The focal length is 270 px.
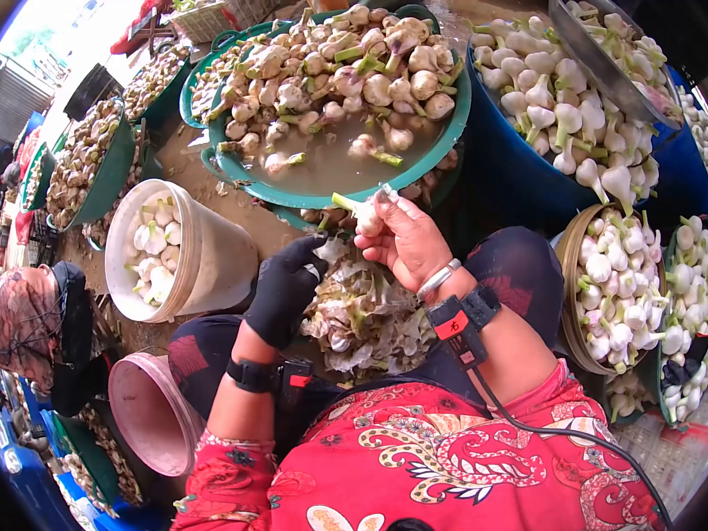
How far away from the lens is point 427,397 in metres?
0.30

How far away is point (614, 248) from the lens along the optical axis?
27.7 cm

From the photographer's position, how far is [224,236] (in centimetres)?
60.4

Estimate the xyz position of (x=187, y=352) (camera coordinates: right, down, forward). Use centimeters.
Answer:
(-23.5, 12.5, 31.8)

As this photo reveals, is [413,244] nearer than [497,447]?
No

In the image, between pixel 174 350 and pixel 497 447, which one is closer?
pixel 497 447

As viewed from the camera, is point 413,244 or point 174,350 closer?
point 413,244

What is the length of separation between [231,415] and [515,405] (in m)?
0.31

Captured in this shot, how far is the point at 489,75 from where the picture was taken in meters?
0.39

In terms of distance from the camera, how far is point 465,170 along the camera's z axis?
62.8 centimetres

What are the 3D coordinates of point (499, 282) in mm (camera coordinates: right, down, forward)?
(164, 21, 277)

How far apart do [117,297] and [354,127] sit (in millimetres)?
662

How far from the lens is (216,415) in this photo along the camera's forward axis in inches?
10.14

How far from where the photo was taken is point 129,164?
67.9cm

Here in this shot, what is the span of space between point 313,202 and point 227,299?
1.224 feet

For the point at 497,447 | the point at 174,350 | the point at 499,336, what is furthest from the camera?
the point at 174,350

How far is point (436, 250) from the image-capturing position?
26.6cm

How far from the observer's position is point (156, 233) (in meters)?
0.49

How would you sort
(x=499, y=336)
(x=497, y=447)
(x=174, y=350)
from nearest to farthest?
(x=497, y=447)
(x=499, y=336)
(x=174, y=350)

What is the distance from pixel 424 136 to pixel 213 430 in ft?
1.78

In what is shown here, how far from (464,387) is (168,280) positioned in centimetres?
60.1

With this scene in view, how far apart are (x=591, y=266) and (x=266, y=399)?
48.5cm

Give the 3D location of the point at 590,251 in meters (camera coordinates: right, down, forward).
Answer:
(0.370, -0.017, 0.304)
